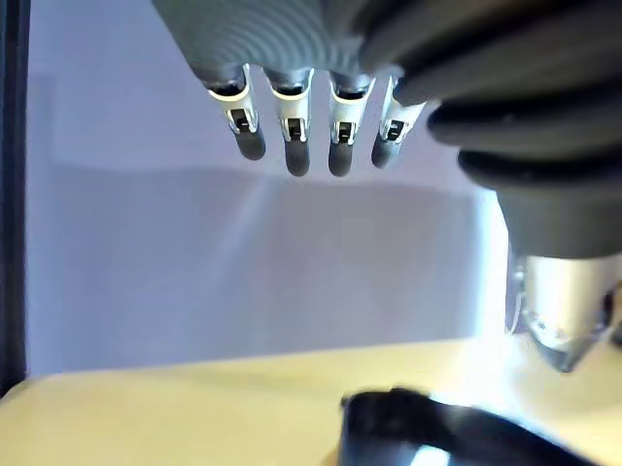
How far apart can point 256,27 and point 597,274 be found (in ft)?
0.33

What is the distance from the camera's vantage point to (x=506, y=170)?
0.07 m

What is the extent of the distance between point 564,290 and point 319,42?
0.10 m

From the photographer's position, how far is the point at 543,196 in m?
0.07

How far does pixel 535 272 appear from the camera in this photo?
0.295 ft

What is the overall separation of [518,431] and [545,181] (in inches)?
4.65

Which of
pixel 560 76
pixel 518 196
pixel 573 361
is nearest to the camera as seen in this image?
pixel 560 76

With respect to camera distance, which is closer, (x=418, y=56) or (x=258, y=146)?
(x=418, y=56)

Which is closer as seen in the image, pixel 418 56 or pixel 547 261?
pixel 418 56

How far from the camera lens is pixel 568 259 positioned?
8.1 centimetres

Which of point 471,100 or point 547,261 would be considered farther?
point 547,261

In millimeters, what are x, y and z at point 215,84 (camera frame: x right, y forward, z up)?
(-38, 111, 61)

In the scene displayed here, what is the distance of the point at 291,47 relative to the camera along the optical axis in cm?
6.4

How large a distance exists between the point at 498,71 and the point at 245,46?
0.05 m

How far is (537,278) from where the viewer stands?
0.09 meters

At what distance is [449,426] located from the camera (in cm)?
13.1

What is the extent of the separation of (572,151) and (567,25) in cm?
3.0

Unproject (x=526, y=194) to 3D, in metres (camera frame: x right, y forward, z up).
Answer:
(0.048, 0.069, 0.013)

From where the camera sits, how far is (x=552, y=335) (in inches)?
4.55

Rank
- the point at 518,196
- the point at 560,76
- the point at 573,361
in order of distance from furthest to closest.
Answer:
1. the point at 573,361
2. the point at 518,196
3. the point at 560,76

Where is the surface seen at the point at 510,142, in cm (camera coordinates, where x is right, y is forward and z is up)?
(3.9, 6.0, 2.2)

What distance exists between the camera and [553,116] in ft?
0.18

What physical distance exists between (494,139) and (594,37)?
26 mm
